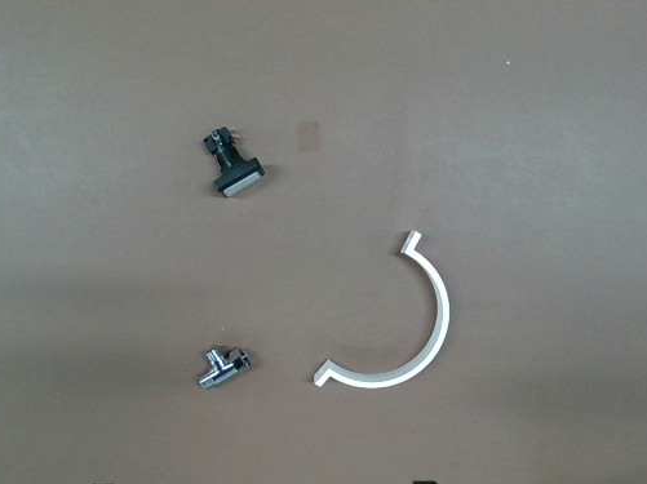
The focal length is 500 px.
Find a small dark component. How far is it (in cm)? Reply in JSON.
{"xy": [240, 173], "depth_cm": 49.1}
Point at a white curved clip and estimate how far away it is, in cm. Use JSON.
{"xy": [329, 371], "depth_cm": 54.0}
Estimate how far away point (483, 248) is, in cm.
53.3
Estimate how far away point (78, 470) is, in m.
0.58
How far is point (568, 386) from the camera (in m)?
0.56
